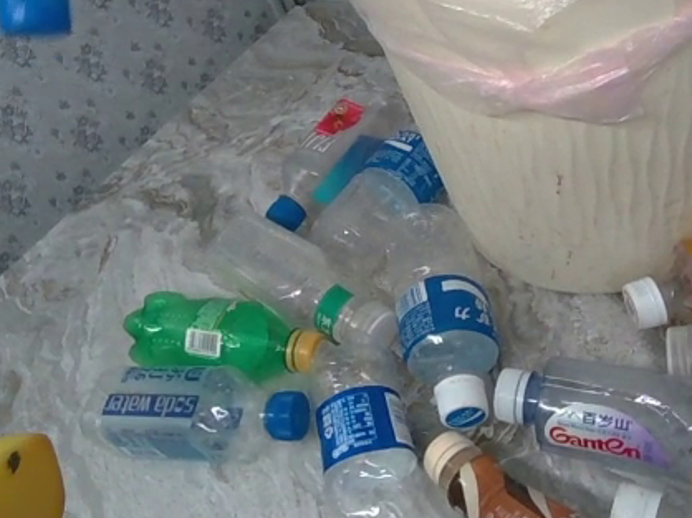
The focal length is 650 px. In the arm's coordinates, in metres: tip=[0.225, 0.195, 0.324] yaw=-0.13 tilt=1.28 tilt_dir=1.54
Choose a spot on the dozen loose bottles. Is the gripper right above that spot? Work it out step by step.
Dozen loose bottles: at (444, 315)
Going straight down, the gripper lands: below the image
Offset right in the image: about -0.031 m
Offset up in the image: about 0.211 m
Image right, in the arm's axes = (cos(yaw), sin(yaw)) = (cos(-0.13), sin(-0.13)) = (0.992, -0.130)
Image up, in the arm's axes = (-sin(yaw), cos(yaw)) = (0.130, 0.992)
Move = offset right * image right + offset up * image up = -0.031 * (0.992, -0.130) + 0.211 * (0.130, 0.992) = (-0.003, 0.213) m
Goal = tip + move = (0.225, 0.195) + (-0.003, 0.213) = (0.222, 0.408) m
Distance to move = sqrt((-0.003)^2 + 0.213^2) = 0.213 m
Lined up (within 0.02 m)? 0.213 >= 0.02, so no
